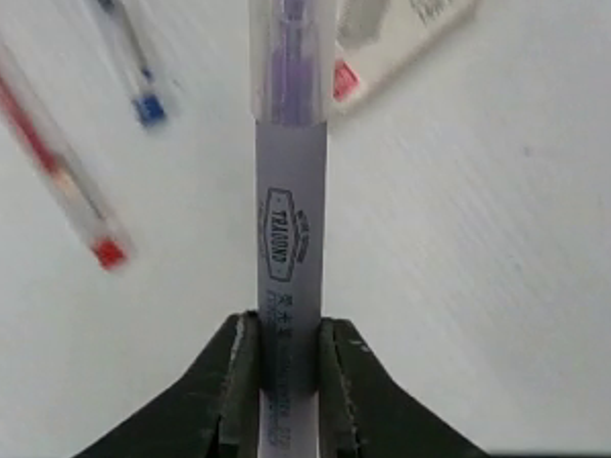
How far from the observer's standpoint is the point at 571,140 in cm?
24.4

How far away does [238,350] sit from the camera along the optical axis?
0.12 m

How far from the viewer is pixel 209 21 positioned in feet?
0.77

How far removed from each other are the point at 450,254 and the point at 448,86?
5.1cm

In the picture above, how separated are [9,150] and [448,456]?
195mm

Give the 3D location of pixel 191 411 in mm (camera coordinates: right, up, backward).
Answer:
(-14, -22, -96)

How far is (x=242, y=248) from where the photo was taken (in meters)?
0.25

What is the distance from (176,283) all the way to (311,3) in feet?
0.50

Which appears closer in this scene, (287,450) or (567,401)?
(287,450)

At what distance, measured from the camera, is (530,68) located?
0.24 metres

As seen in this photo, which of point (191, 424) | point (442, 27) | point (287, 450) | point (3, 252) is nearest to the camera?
point (191, 424)

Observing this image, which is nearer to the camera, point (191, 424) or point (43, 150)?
point (191, 424)

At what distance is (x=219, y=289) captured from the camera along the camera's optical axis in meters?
0.25

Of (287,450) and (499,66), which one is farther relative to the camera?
(499,66)

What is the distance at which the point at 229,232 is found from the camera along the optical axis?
0.25 m

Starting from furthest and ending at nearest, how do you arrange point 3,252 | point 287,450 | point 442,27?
point 3,252
point 442,27
point 287,450

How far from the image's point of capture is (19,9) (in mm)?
231

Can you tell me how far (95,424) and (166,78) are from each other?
11.3 centimetres

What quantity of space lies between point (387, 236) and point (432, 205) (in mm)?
17

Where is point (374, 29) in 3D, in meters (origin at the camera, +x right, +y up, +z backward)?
(0.019, 0.055, -0.222)

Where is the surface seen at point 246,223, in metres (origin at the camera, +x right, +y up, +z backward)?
(-0.018, 0.002, -0.247)

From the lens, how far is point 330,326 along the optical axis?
13.6 centimetres

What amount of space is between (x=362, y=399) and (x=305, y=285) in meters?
0.03
